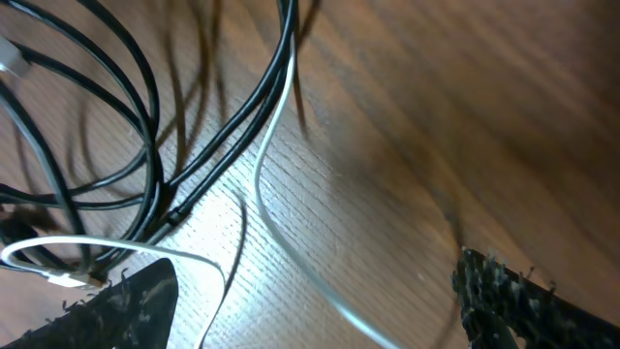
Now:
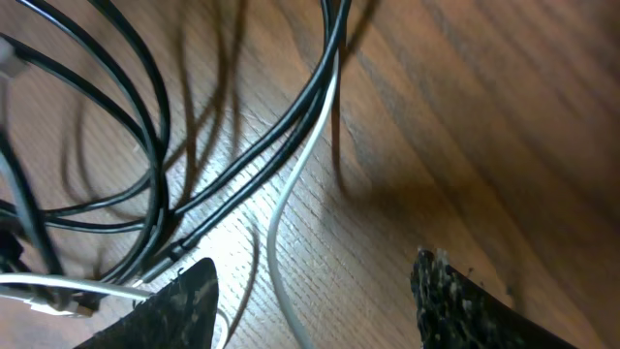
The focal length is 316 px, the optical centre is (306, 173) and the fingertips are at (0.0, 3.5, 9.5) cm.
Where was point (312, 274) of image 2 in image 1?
[289, 224]
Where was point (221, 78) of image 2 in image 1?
[203, 66]
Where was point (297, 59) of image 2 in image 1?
[261, 44]
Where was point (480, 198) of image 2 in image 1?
[418, 145]
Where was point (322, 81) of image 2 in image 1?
[282, 61]
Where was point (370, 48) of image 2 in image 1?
[319, 30]
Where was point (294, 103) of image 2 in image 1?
[261, 81]
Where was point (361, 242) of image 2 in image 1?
[327, 191]
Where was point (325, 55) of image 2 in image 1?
[283, 38]
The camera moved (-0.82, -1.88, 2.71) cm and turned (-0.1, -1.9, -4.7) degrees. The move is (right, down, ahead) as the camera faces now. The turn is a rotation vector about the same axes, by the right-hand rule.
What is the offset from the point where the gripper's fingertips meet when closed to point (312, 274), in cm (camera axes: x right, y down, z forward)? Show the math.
Same point in image 1: (289, 224)
Lens distortion: small
Corrected for the turn = (289, 224) rotated by (0.1, 1.9, 4.7) degrees = (295, 222)
Disparity in y = 222 − 274 = -52 px
Pixels from centre = 222 − 173 = 49 px
Depth = (focal length × move down − pixels from centre × move ahead) ÷ disparity = (316 × (-1.88) − 49 × 2.71) ÷ (-52) = (-594.08 − 132.79) ÷ (-52) = -726.87 ÷ (-52) = 14.0 cm
Right of the camera = (x − centre x) × depth ÷ focal length = (312 − 306) × 14.0 ÷ 316 = 0.3 cm
Down from the camera = (y − centre y) × depth ÷ focal length = (274 − 173) × 14.0 ÷ 316 = 4.5 cm
From the fingertips = (right, down, depth) − fingertips = (0.3, 4.5, 14.0) − (0.0, 3.5, 9.5) = (0.3, 1.0, 4.5) cm
Between the fingers? no
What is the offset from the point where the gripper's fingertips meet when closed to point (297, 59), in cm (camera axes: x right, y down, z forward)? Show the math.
Same point in image 1: (261, 44)
Lens distortion: small
Corrected for the turn = (261, 44) rotated by (0.1, 1.9, 4.7) degrees = (282, 41)
Disparity in y = 41 − 59 = -18 px
Pixels from centre = 41 − 173 = -132 px
Depth = (focal length × move down − pixels from centre × move ahead) ÷ disparity = (316 × (-1.88) − (-132) × 2.71) ÷ (-18) = (-594.08 − (-357.72)) ÷ (-18) = -236.36 ÷ (-18) = 13.1 cm
Right of the camera = (x − centre x) × depth ÷ focal length = (297 − 306) × 13.1 ÷ 316 = -0.4 cm
Down from the camera = (y − centre y) × depth ÷ focal length = (59 − 173) × 13.1 ÷ 316 = -4.7 cm
From the fingertips = (right, down, depth) − fingertips = (-0.4, -4.7, 13.1) − (0.0, 3.5, 9.5) = (-0.4, -8.2, 3.6) cm
Between the fingers? no
